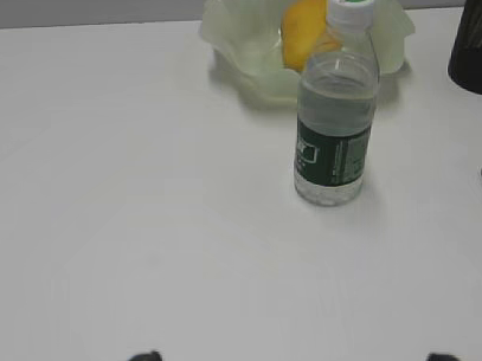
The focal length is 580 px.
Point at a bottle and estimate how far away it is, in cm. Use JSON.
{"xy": [340, 76], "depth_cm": 40.3}
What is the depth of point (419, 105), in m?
0.587
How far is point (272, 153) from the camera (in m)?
0.534
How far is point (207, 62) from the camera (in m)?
0.629
